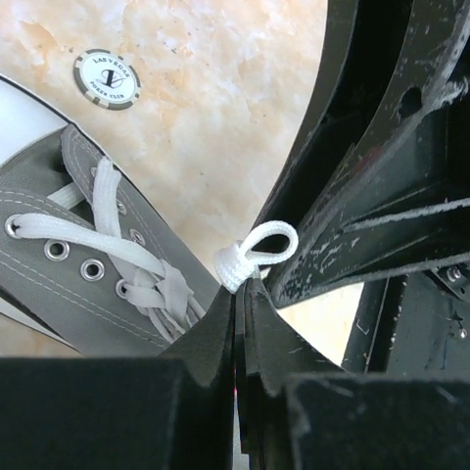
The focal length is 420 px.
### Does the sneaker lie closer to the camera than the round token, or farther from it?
closer

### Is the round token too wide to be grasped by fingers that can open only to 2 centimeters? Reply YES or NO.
YES

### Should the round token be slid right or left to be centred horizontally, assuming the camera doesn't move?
right

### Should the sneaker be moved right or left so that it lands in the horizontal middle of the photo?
right

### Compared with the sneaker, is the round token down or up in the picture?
up

